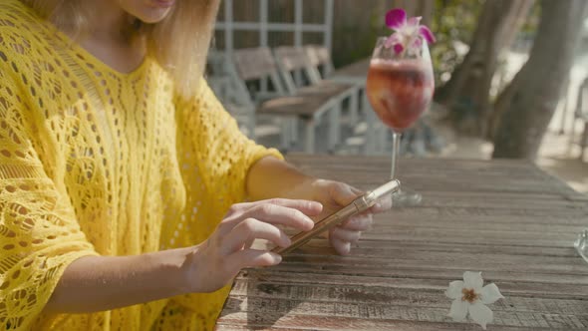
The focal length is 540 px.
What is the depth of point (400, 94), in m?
1.203
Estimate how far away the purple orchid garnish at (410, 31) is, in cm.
110.6
